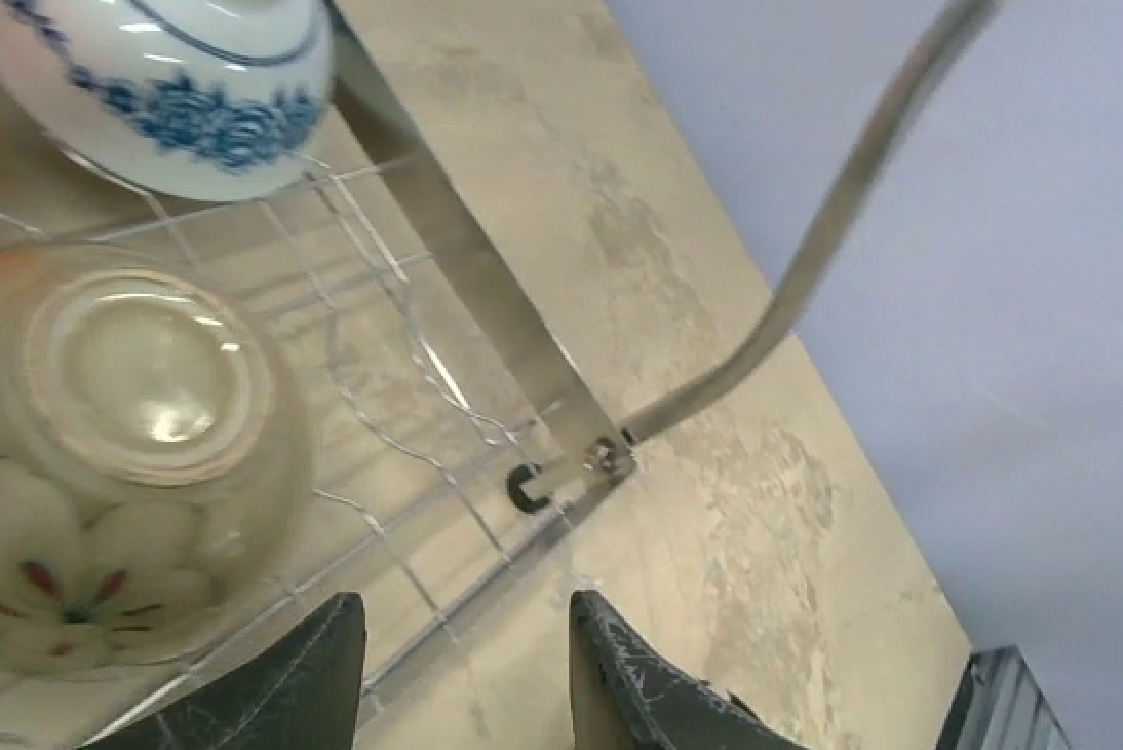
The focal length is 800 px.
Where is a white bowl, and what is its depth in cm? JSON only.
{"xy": [183, 81], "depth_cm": 23.4}
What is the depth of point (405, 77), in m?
0.436
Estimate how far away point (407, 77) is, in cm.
43.7
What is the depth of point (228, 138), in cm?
25.1
